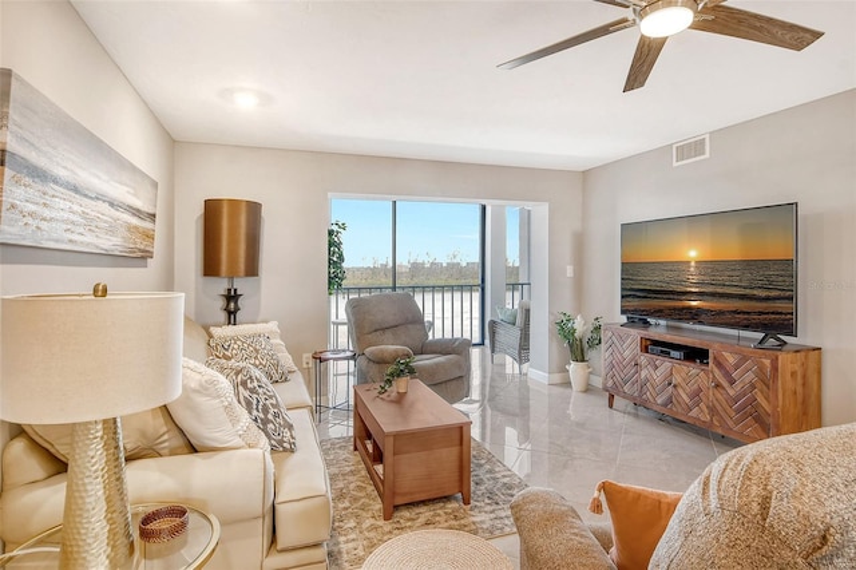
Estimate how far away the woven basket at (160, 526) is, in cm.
122.2
